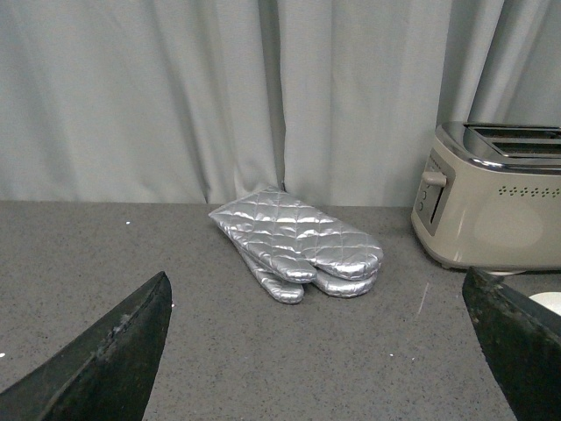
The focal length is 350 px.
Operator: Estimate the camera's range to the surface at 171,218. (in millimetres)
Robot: 642 millimetres
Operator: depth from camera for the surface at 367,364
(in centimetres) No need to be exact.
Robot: 39 centimetres
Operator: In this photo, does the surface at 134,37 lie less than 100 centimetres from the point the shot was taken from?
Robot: yes
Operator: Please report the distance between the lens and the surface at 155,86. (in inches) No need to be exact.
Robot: 22 inches
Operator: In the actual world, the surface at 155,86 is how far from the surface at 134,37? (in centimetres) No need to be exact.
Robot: 7 centimetres
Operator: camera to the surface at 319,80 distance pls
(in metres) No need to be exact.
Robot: 0.54 metres
